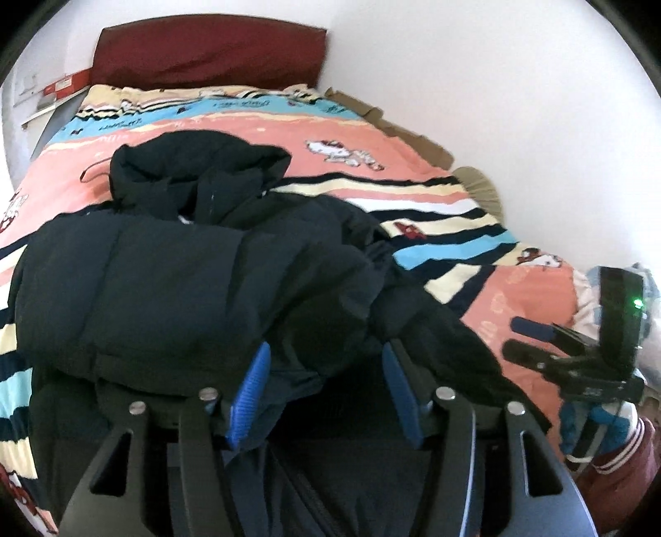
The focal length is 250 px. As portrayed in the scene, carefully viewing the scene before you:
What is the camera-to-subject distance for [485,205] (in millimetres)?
703

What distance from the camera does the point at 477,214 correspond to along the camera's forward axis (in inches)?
25.71

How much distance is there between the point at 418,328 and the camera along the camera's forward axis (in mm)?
271

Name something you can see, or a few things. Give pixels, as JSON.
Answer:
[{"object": "black padded jacket", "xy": [173, 289]}]

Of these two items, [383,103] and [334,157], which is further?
[383,103]

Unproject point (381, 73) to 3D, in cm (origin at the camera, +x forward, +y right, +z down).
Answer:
(95.5, 27.1, -103.9)

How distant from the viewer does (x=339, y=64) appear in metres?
1.160

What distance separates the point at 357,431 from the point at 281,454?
0.201ft

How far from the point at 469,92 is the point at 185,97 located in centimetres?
129.1

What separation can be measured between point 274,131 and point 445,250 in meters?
0.676

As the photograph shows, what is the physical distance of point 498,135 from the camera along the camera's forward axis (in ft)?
2.061

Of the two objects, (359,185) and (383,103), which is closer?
(359,185)

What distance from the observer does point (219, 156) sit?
449mm

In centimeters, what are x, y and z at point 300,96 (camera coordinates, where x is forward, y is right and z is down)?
(114.0, -14.8, -100.5)

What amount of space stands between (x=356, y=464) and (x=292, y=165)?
2.076 ft

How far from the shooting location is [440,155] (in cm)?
84.7

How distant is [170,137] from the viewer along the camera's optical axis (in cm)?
40.0

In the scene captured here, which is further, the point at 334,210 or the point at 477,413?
the point at 334,210
